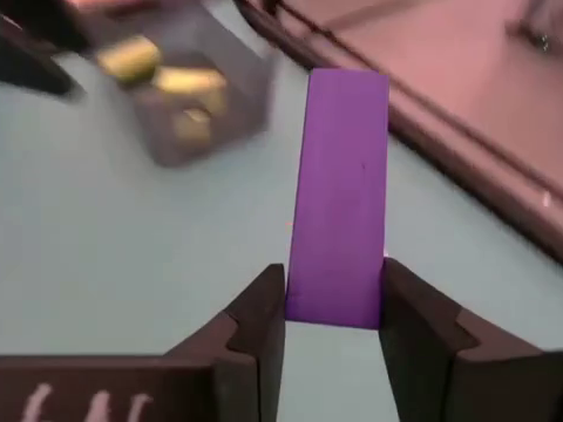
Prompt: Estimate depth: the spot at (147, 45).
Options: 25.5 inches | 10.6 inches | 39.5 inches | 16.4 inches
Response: 16.4 inches

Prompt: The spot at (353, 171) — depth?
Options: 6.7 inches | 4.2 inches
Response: 4.2 inches

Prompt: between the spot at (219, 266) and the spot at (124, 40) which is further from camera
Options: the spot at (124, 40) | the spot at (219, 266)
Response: the spot at (124, 40)

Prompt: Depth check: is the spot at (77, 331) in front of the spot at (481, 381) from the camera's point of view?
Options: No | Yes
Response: No

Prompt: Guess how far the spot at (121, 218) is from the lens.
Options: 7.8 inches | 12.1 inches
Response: 12.1 inches

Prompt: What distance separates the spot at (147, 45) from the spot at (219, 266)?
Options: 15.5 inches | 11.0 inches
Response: 11.0 inches

